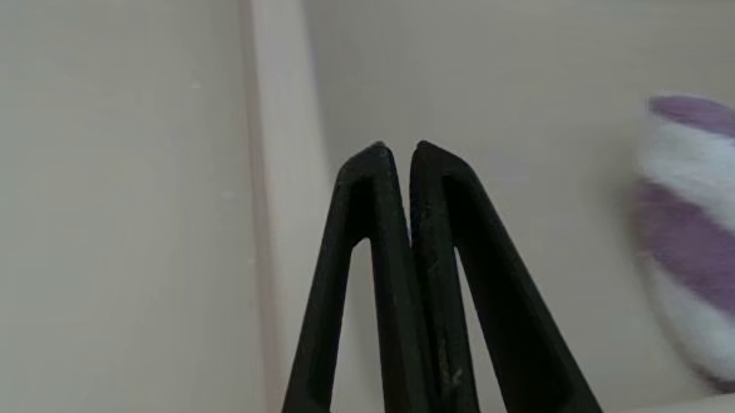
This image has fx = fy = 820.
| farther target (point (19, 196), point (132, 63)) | Point (132, 63) |
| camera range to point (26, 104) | 11.6 in |
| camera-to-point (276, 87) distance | 8.0 in |
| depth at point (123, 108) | 11.6 in |
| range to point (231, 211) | 10.3 in |
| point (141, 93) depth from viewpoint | 11.8 in |
